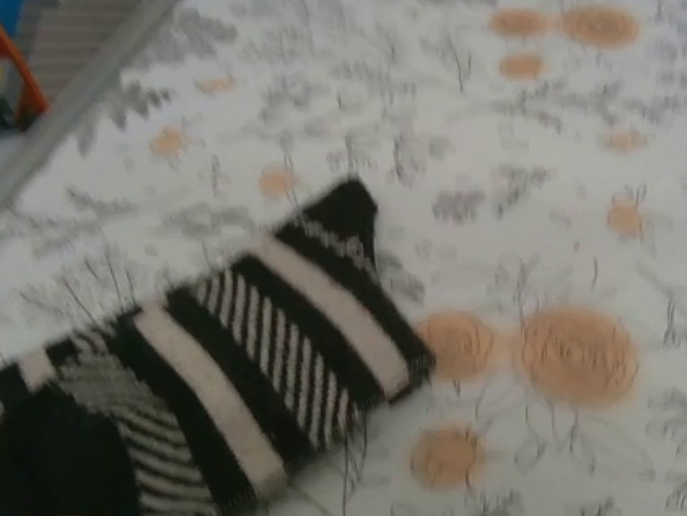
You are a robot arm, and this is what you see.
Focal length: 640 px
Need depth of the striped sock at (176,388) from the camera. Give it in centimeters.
19.6 centimetres.
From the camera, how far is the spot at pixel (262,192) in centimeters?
26.9 centimetres.
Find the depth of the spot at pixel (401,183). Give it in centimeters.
26.5 centimetres.
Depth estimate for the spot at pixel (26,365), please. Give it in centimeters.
21.5 centimetres.
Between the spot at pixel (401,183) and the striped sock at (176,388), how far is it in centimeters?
12.3 centimetres.
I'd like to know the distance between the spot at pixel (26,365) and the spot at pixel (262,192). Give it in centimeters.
10.8 centimetres.
